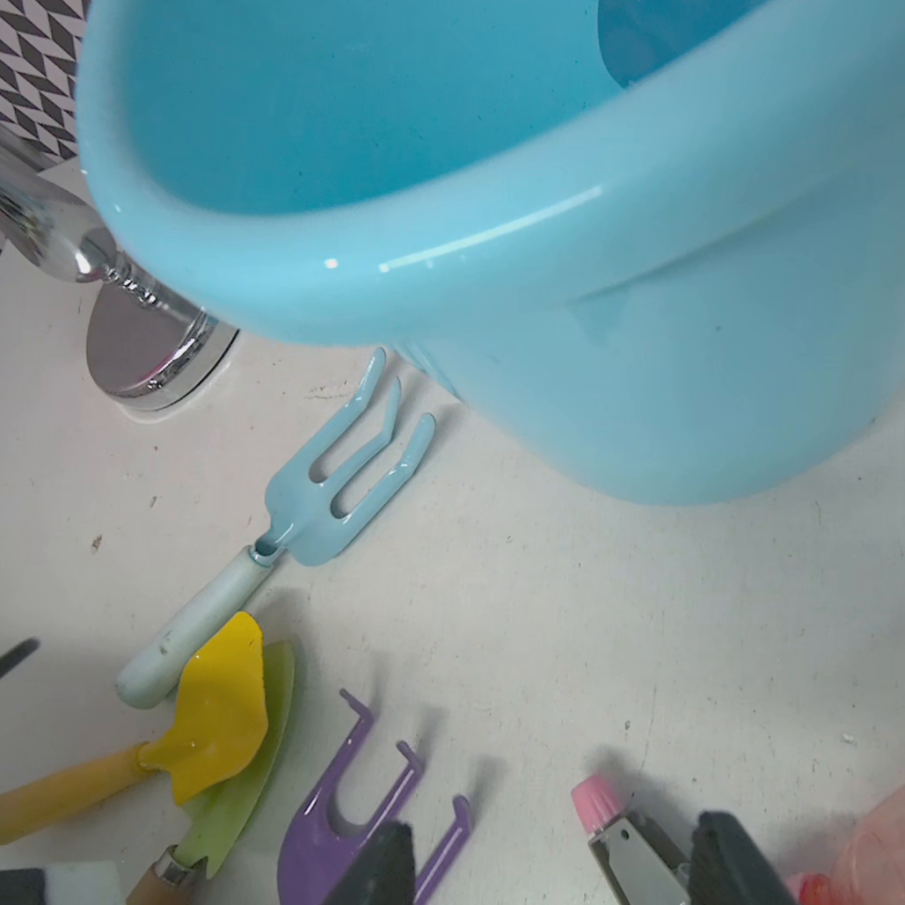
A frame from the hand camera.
Please estimate the fingertips' distance from the light blue bucket at <545, 187>.
8.8 centimeters
